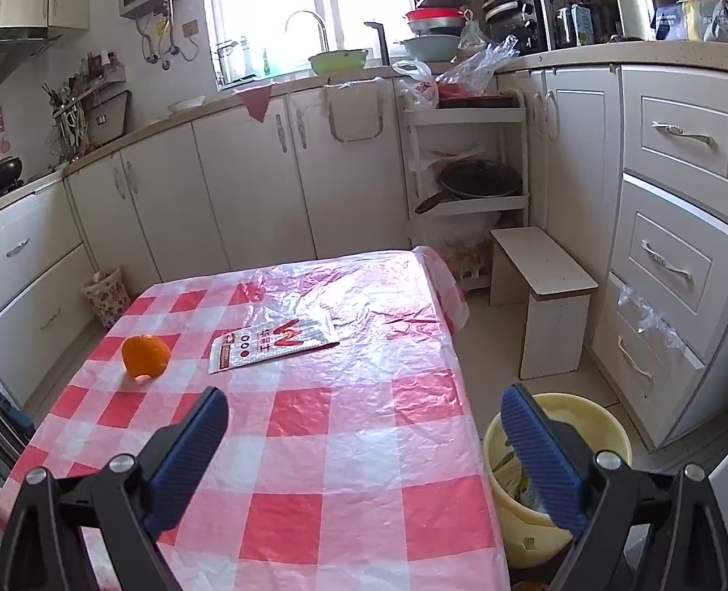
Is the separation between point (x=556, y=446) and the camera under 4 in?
yes
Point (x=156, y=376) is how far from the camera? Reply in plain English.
It's 14.0 in away.
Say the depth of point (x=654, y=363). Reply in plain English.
The camera is 19.1 in from point (x=654, y=363).
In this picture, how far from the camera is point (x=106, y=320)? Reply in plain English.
49.2 in or so.
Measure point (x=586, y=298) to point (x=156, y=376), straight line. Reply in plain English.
That's roughly 32.8 in.
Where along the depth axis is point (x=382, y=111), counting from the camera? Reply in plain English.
The depth is 39.6 in.
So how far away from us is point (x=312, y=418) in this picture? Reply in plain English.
11.2 in, roughly.
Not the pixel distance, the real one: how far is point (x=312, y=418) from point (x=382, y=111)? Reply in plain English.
Estimated: 39.6 in.
